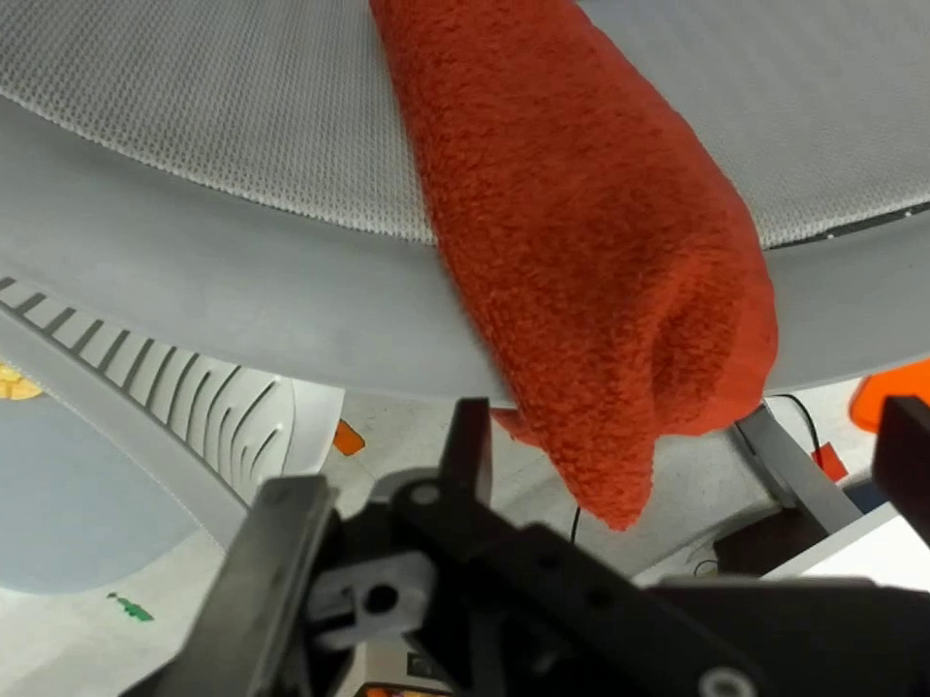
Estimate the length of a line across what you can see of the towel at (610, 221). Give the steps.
Physical size ~ 9.1 cm
Edges: (452, 281), (726, 178)
Apparent size = sqrt((726 - 452)**2 + (281 - 178)**2) = 293 px
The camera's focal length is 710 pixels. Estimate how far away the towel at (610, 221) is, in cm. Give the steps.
Distance from the camera = focal length * physical size / apparent size = 710 * 9.1 / 293 = 22.1 cm
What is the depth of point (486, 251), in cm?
20.8
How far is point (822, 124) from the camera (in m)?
0.269
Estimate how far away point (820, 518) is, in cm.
101.5
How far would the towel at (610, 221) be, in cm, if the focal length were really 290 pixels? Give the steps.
Distance from the camera = focal length * physical size / apparent size = 290 * 9.1 / 293 = 9.0 cm
